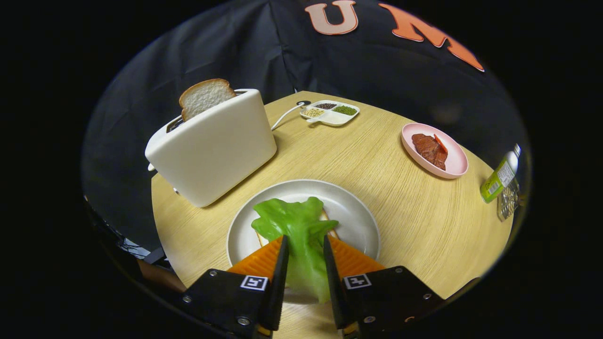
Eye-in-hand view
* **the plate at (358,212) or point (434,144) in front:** The plate at (358,212).
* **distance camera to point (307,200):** 19.4 centimetres.
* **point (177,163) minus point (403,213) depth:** -4.5 centimetres.
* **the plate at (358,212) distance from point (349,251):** 9.7 centimetres.
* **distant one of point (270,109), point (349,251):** Point (270,109).
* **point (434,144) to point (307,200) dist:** 31.4 centimetres.
